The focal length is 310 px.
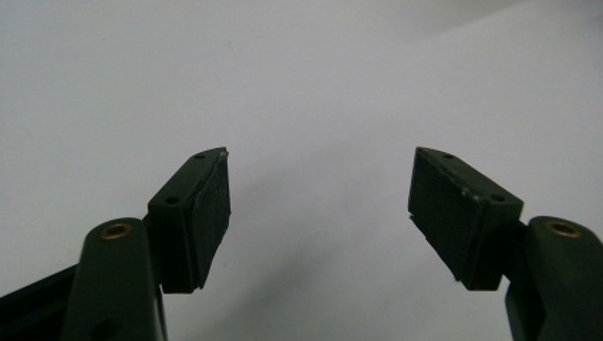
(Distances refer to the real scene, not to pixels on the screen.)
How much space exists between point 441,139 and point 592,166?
90 mm

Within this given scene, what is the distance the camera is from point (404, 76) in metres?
0.198

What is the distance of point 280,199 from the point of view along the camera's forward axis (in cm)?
14.7

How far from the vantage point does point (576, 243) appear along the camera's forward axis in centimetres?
6.5

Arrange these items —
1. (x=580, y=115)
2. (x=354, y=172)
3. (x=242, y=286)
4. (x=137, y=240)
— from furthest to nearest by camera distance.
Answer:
1. (x=580, y=115)
2. (x=354, y=172)
3. (x=242, y=286)
4. (x=137, y=240)

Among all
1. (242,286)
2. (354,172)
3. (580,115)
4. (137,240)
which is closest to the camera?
(137,240)

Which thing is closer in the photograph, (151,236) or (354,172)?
(151,236)

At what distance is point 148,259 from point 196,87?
0.440 feet

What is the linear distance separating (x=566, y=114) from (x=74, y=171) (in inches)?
11.19

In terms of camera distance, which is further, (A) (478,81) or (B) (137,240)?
(A) (478,81)

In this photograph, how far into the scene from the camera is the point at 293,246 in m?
0.137

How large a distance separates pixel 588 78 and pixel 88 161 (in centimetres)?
31.8

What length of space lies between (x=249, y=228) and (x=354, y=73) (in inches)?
4.66

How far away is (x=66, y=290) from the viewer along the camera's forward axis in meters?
0.065

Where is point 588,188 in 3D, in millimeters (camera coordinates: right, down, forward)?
(159, 10, 169)

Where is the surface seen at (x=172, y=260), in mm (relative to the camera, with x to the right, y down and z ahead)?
(-30, 22, 73)

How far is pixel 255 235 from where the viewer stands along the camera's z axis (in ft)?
0.450

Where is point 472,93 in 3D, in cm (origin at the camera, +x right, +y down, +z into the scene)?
(11.1, -5.0, 19.7)

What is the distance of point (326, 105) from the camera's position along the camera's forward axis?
178mm

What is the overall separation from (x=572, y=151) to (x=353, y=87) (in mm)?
135

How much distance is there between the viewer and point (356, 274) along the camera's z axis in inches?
5.25

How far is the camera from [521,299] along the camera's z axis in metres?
0.067

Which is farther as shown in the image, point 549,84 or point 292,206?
point 549,84
